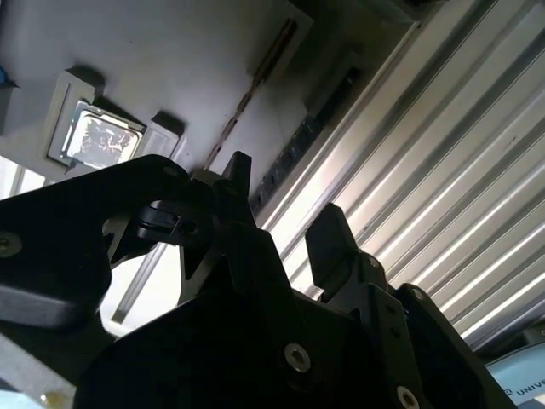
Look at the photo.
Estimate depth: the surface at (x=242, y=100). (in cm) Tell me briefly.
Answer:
Depth: 18 centimetres.
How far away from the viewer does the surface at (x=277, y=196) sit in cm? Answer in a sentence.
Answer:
The depth is 22 centimetres.
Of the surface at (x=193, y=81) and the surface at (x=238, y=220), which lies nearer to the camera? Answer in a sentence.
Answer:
The surface at (x=238, y=220) is closer.
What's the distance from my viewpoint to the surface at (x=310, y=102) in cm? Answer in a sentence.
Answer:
Its depth is about 18 centimetres.
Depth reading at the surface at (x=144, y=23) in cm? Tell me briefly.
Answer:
16 centimetres or so.
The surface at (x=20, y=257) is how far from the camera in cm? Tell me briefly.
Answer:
6 centimetres.
